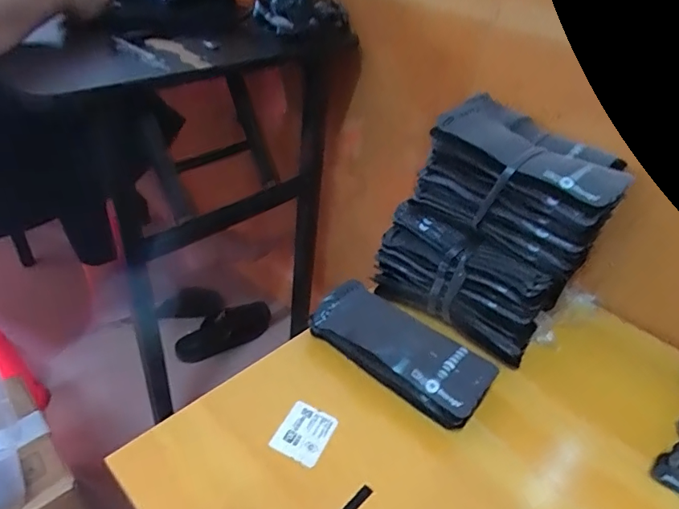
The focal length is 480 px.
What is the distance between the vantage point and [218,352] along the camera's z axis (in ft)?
4.075

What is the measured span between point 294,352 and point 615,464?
1.355ft

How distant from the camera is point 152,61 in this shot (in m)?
0.618

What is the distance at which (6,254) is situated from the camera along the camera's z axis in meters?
1.292

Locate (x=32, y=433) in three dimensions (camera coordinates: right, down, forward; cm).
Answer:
(-43.2, 25.3, 68.0)

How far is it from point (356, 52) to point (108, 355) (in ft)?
3.307

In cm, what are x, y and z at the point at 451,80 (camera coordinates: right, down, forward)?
(24.5, -38.2, 106.1)

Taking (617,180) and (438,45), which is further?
(438,45)

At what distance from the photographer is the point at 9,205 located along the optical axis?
89.4 centimetres

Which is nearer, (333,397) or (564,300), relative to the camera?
(333,397)

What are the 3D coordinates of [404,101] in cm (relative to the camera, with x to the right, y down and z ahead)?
(14.8, -34.9, 110.2)

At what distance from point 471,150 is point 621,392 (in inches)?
14.67

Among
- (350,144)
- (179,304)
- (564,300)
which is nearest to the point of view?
(564,300)

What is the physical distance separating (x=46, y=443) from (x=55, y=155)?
40.0cm

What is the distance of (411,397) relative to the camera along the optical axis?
509 mm

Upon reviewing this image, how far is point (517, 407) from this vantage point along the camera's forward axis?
2.020 ft

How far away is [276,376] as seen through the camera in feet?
1.720

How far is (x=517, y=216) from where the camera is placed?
53.8 cm

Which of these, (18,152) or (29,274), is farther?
(29,274)

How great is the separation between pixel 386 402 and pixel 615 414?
317 millimetres

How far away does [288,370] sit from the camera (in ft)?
1.752

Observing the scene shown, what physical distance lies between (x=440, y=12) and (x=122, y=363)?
114.8 centimetres

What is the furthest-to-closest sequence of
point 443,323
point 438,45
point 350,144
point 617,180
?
point 350,144
point 438,45
point 443,323
point 617,180
